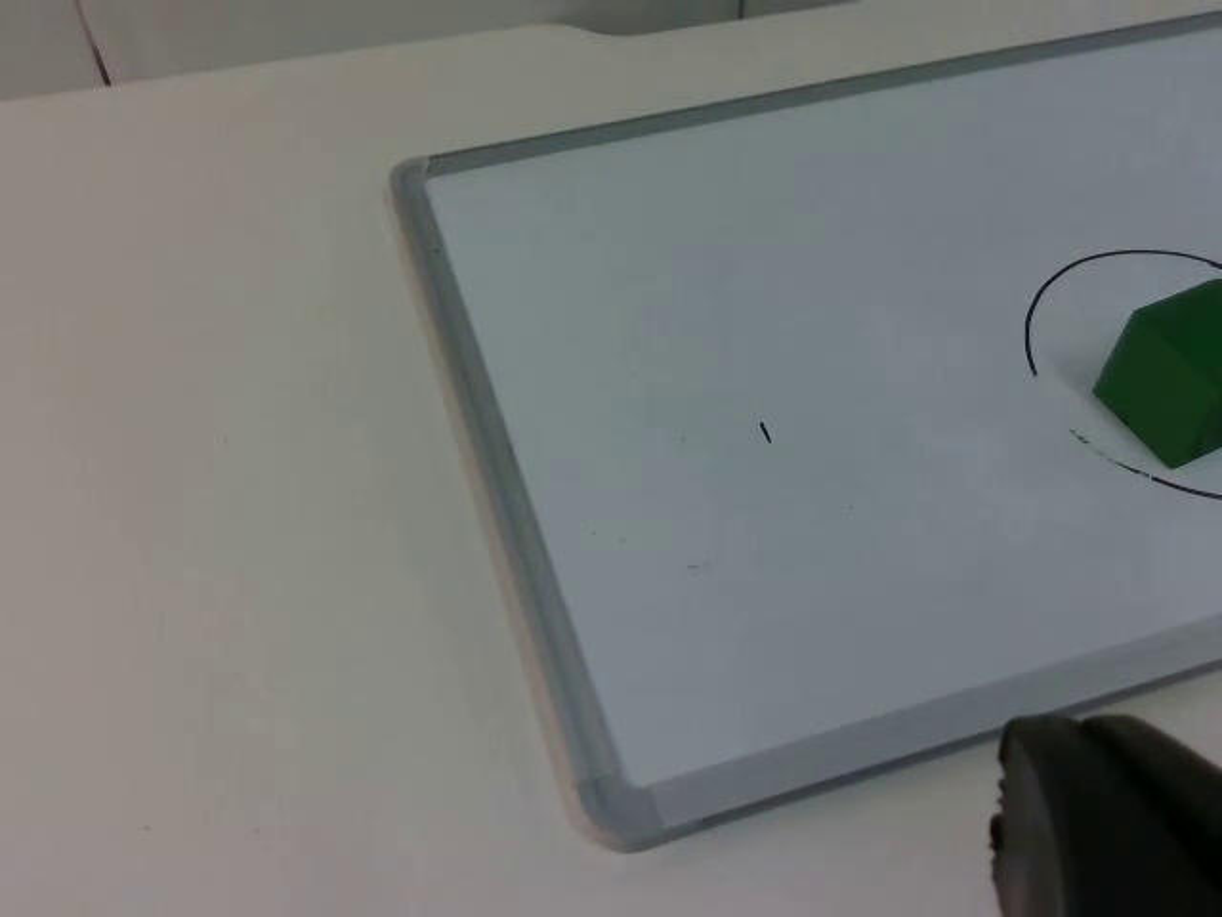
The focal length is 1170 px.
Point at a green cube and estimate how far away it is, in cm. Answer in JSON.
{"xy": [1159, 381], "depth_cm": 48.1}
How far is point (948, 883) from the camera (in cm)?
38.4
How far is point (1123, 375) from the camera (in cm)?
49.8
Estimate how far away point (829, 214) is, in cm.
60.1
